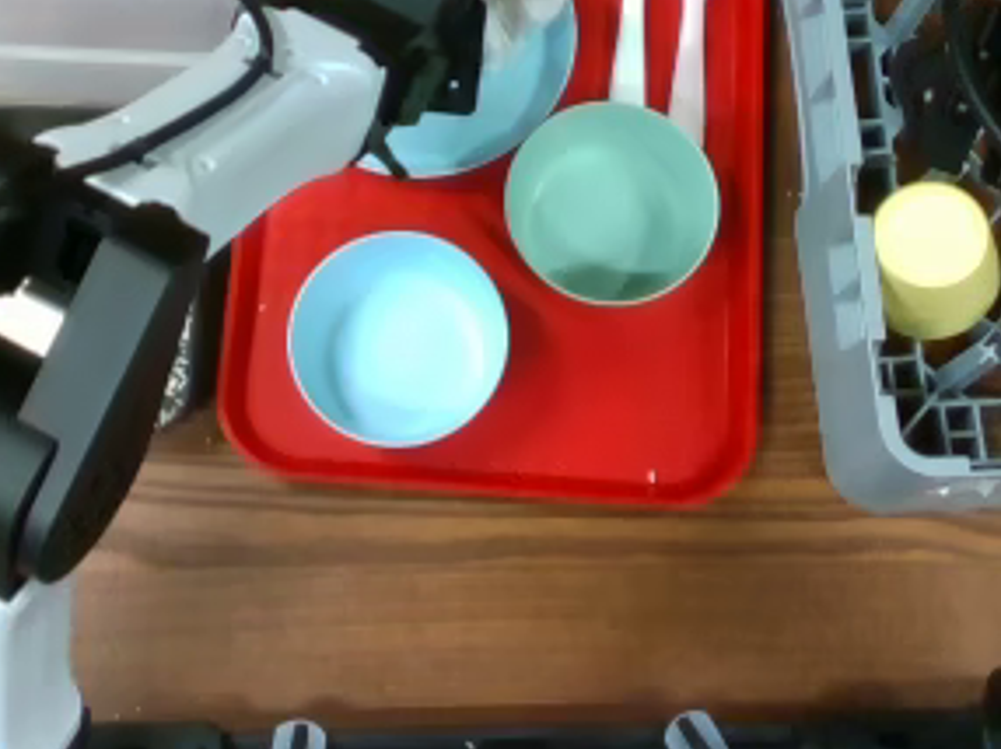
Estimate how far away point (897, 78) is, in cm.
66.5
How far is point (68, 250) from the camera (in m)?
0.52
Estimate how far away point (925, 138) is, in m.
0.61
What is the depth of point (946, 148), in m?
0.61
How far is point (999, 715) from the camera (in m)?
0.71
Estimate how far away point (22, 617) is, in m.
0.57
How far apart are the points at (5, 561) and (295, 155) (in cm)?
19.1
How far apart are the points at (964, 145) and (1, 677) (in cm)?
41.1
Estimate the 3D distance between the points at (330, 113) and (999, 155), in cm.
25.3
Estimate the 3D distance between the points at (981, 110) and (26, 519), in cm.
37.1
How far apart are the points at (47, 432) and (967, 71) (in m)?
0.35
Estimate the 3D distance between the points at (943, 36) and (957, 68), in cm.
3.4
